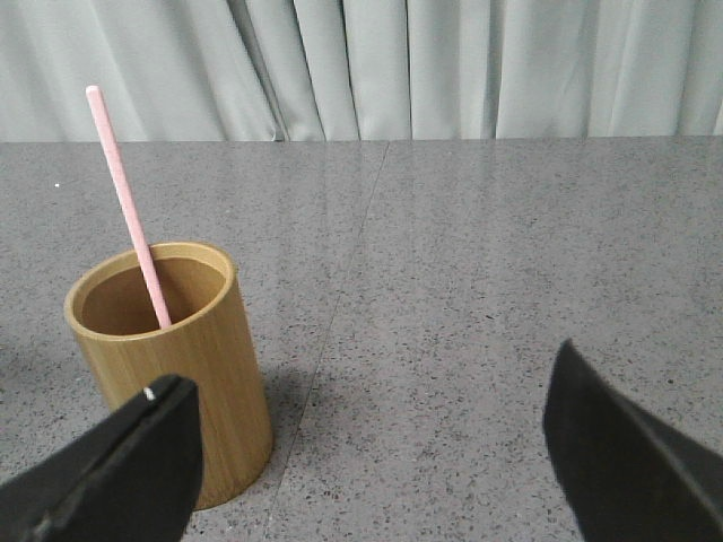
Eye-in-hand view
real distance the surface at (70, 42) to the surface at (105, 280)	60.9 centimetres
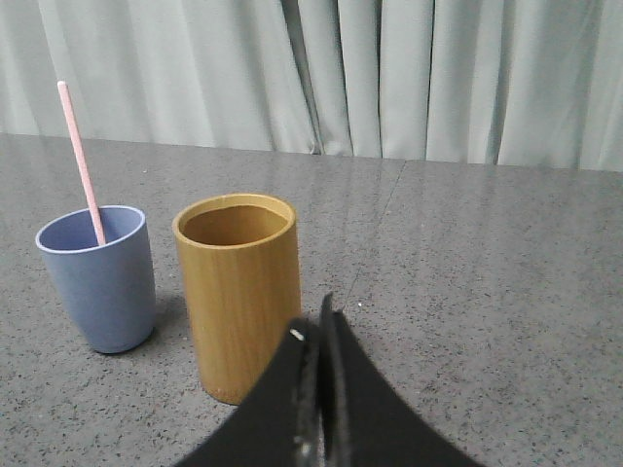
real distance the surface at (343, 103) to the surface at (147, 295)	50.1 centimetres
